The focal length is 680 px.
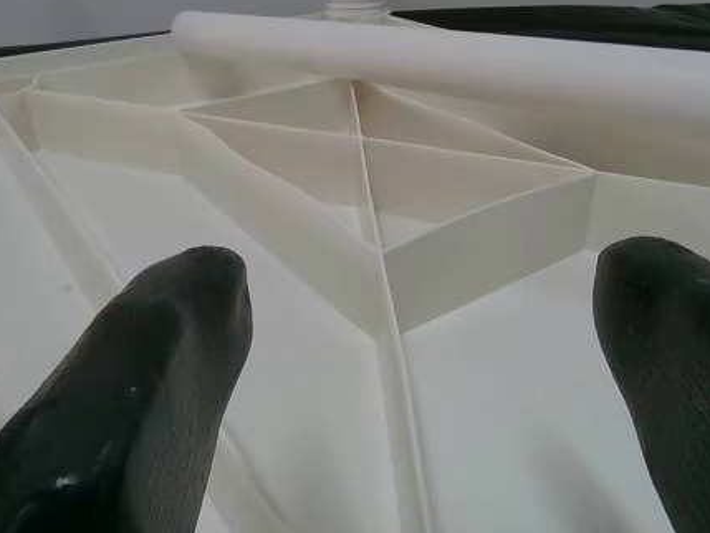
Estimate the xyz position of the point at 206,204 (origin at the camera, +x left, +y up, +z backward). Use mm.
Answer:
(68, 28, -313)

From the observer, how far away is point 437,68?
0.295m

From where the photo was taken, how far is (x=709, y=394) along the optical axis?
0.233ft

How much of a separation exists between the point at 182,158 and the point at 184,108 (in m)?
0.025

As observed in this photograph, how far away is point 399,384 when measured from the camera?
198 millimetres

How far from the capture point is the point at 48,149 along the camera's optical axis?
37.5 cm

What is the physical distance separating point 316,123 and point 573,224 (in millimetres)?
145

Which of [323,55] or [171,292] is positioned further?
[323,55]

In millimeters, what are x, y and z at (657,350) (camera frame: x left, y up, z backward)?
(-37, -10, -83)

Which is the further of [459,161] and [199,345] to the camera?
[459,161]

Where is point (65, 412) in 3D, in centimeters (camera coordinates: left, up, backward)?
(2.6, -1.3, -6.3)

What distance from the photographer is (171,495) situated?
72 millimetres

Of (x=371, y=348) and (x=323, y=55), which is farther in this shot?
(x=323, y=55)

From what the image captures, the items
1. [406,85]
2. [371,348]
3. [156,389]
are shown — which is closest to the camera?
[156,389]

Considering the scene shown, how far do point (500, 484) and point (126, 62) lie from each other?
1.059 ft

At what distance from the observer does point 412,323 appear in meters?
0.233

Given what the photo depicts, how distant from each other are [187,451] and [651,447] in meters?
0.058

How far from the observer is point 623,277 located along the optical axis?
0.093 metres

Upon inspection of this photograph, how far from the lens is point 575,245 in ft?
0.891

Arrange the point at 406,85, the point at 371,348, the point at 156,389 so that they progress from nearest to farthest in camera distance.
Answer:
the point at 156,389, the point at 371,348, the point at 406,85

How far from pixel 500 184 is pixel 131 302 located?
0.712ft

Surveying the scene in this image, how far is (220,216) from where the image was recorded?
303 millimetres
